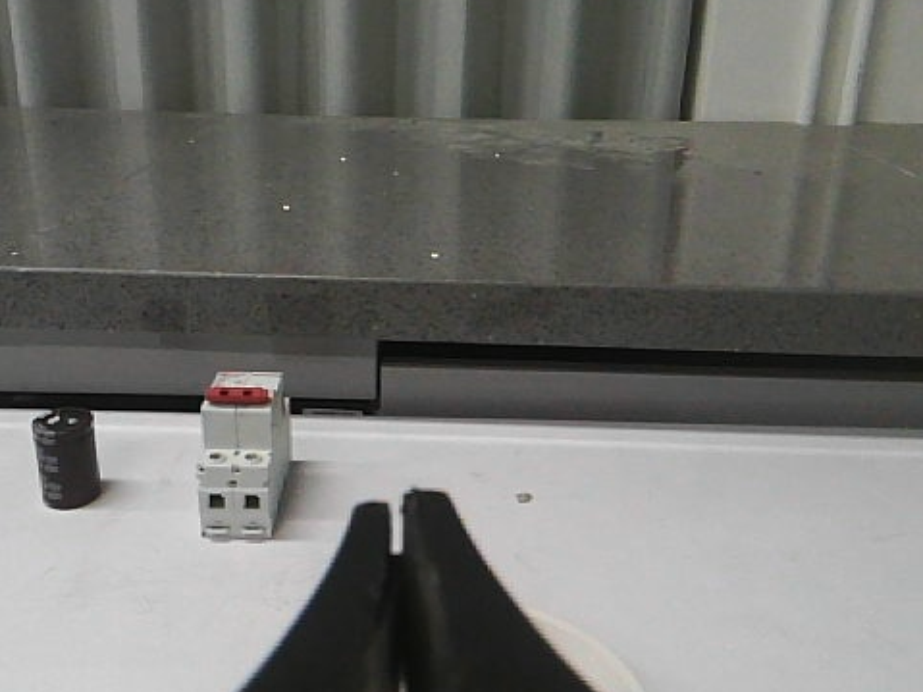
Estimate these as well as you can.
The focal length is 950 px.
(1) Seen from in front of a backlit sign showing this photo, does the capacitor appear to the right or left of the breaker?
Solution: left
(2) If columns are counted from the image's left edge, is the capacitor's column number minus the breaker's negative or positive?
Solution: negative
